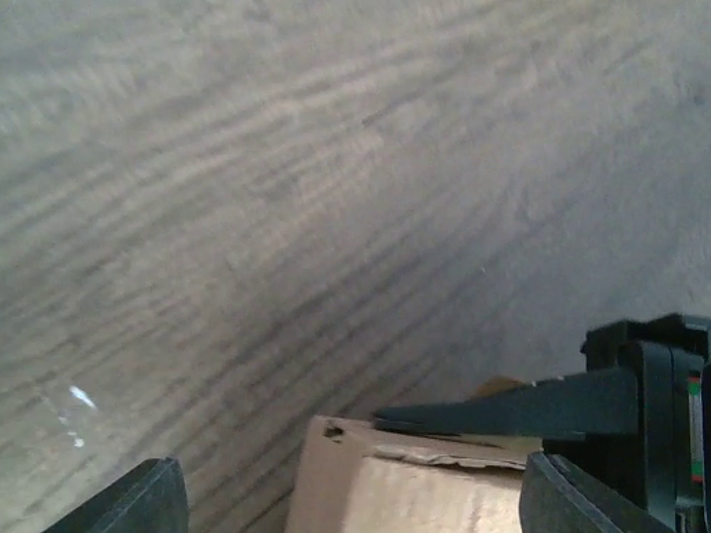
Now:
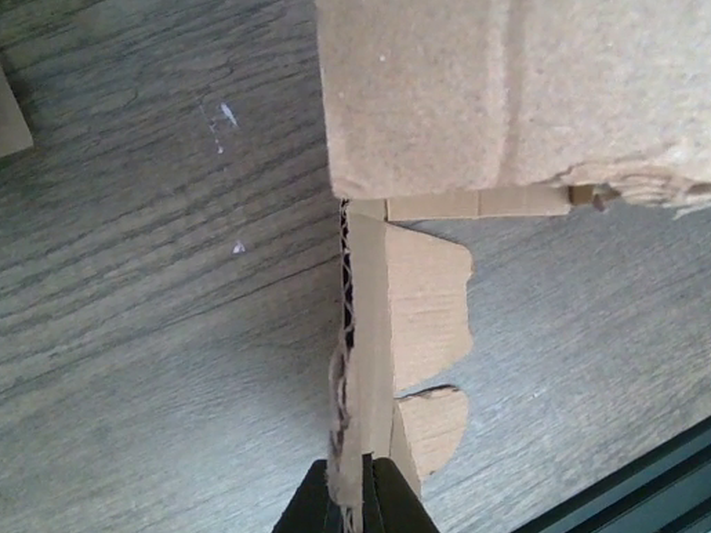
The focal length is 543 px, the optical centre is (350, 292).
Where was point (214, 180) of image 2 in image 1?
[78, 482]
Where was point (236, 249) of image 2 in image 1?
out of view
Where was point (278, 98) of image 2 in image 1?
[140, 362]
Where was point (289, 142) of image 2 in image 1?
[163, 409]
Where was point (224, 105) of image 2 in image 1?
[75, 388]
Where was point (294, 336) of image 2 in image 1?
out of view
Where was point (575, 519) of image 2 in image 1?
out of view
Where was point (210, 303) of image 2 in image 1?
out of view
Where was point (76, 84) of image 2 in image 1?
out of view
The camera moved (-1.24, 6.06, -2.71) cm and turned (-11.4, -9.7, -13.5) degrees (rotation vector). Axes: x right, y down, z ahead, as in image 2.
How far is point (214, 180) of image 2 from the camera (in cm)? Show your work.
Same point in image 1: (78, 482)
Lens distortion: small
Corrected for the turn = (78, 482) rotated by (11.4, 9.7, 13.5) degrees = (171, 309)
Shift in y = 309 − 180 = 129 px
Pixels from centre = 309 − 292 = 17 px
Depth = (focal length × move down − pixels from centre × move ahead) / shift = (543 × 6.06 − 17 × (-2.71)) / 129 = (3290.58 − (-46.07)) / 129 = 3336.65 / 129 = 25.9 cm
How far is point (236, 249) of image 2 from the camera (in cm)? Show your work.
Same point in image 1: out of view, so can't triangulate
Depth by eye ≈ 26.0 cm
